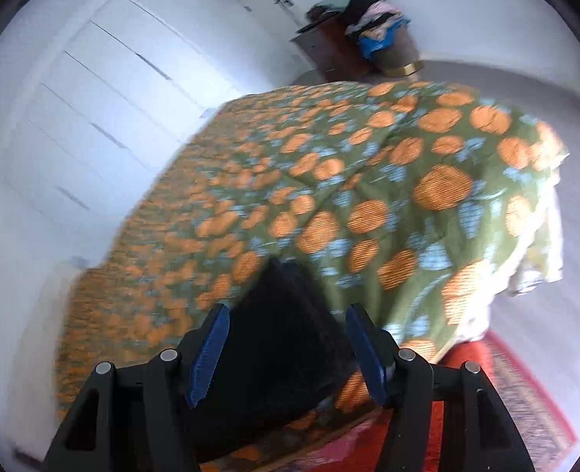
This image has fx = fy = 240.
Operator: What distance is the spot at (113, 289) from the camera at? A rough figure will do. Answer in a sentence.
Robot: The spot at (113, 289) has a depth from the camera of 88 cm.
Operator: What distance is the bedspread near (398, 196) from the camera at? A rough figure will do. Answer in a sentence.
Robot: The bedspread near (398, 196) has a depth from the camera of 18 cm.
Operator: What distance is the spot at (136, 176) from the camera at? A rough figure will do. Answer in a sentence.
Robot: The spot at (136, 176) has a depth from the camera of 194 cm.
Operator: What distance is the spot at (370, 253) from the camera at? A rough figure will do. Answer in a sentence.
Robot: The spot at (370, 253) has a depth from the camera of 18 cm.
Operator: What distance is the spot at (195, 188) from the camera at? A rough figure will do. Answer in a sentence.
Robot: The spot at (195, 188) has a depth from the camera of 65 cm.
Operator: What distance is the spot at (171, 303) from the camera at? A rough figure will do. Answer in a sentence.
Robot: The spot at (171, 303) has a depth from the camera of 38 cm.
